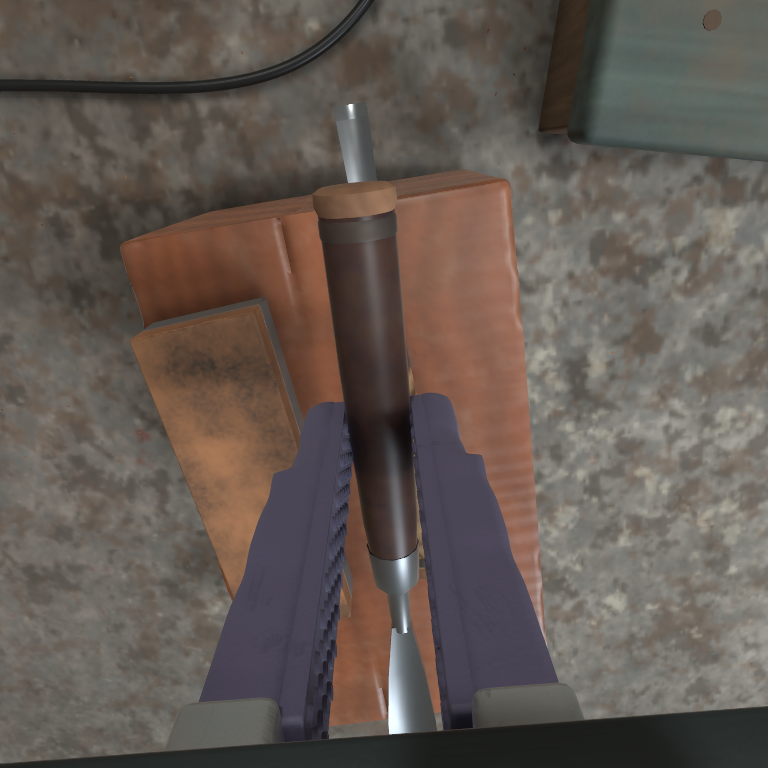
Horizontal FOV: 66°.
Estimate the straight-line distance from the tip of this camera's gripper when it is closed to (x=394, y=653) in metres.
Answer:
0.08

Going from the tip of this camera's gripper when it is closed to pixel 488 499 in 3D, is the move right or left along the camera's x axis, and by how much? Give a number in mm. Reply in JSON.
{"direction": "right", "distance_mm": 21}

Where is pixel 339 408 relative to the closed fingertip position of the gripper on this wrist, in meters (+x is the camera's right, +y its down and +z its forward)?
(-0.011, -0.005, -0.008)

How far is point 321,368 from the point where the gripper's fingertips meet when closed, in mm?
95

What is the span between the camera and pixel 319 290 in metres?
0.24

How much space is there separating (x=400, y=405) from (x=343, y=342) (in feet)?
0.07

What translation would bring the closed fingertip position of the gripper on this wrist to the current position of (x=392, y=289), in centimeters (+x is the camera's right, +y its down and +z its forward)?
(0.3, -3.4, -2.8)

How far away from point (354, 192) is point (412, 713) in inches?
6.85

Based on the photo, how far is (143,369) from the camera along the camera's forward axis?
0.752 feet

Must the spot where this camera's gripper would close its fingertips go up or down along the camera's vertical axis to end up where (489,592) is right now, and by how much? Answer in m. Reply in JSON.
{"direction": "down", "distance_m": 0.020}

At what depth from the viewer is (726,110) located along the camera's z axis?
0.666 feet

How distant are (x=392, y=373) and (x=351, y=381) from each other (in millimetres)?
10

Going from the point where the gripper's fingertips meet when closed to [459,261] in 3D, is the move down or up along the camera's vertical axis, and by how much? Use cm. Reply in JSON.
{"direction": "up", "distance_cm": 6.2}

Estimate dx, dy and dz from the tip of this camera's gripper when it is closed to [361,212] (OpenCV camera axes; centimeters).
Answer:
(-0.4, -4.9, -3.9)

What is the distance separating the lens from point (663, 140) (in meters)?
0.21

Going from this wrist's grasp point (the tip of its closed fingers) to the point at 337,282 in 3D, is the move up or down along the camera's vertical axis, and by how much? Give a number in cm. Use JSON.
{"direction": "up", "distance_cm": 3.5}

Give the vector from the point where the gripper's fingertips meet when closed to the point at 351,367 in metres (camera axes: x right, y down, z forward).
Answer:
(-0.007, -0.016, -0.022)

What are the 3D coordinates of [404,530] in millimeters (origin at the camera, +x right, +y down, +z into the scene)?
(6, 41, 166)

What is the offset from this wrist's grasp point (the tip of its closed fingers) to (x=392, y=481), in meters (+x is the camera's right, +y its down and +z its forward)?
(0.003, 0.015, -0.010)

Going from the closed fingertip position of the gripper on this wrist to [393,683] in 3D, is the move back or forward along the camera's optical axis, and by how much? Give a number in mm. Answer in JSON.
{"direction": "forward", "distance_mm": 29}
